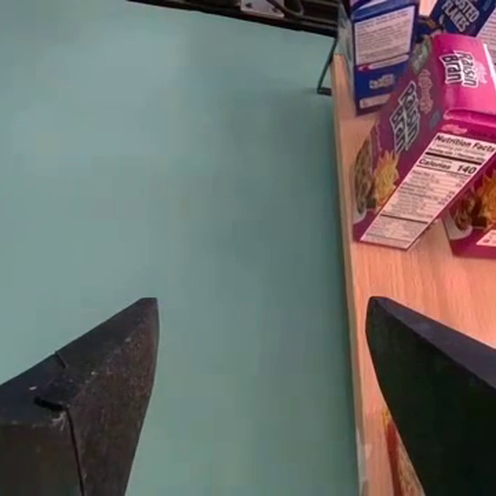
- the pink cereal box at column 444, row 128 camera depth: 232 mm
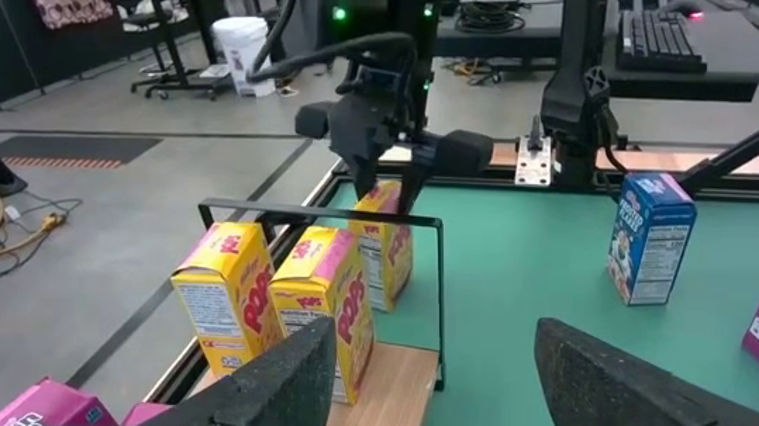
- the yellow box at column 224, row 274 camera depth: 308 mm
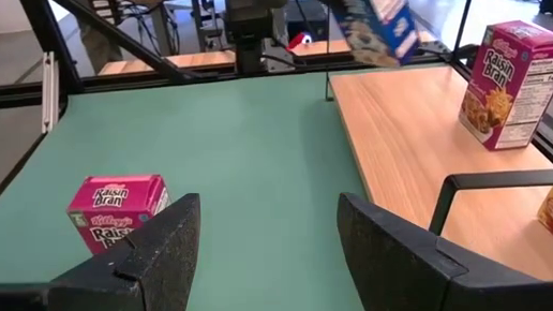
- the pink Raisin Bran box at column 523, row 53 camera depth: 326 mm
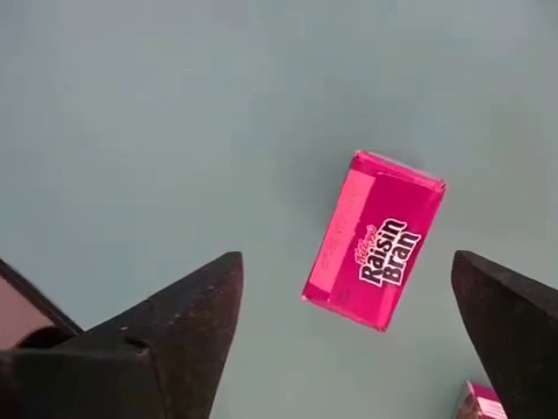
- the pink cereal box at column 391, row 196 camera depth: 158 mm
